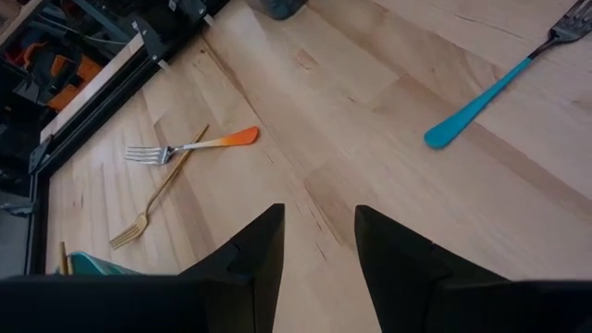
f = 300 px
1. If I'm facing the camera, should I look to my right or left of the handle at (x=440, y=135) to find the gold fork at (x=132, y=232)?
Right
2. In standard image pixel coordinates, would the check x(the gold fork at (x=132, y=232)) > x(the blue-handled fork at (x=572, y=28)) pass?
No
3. On which side of the handle at (x=440, y=135), left or right as the camera sees it, should a brace go so it doesn't tip when the gripper pushes it sideways?
Right
